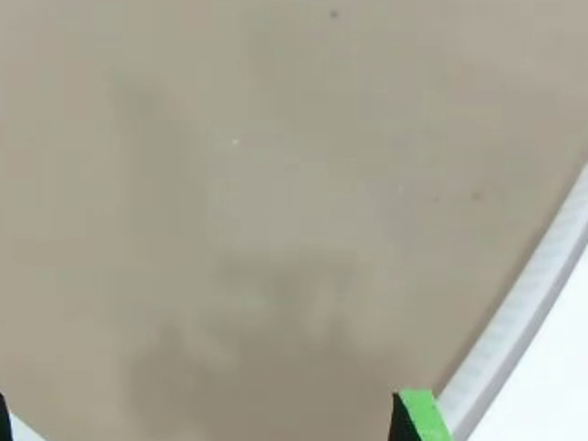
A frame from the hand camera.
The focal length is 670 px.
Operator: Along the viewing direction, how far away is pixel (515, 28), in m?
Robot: 0.441
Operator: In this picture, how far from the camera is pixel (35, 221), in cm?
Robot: 41.9
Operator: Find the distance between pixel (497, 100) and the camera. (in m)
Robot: 0.435
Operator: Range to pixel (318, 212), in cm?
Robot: 42.4
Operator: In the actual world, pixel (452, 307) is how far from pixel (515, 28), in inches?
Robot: 7.8
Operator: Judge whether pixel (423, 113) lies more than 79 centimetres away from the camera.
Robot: No
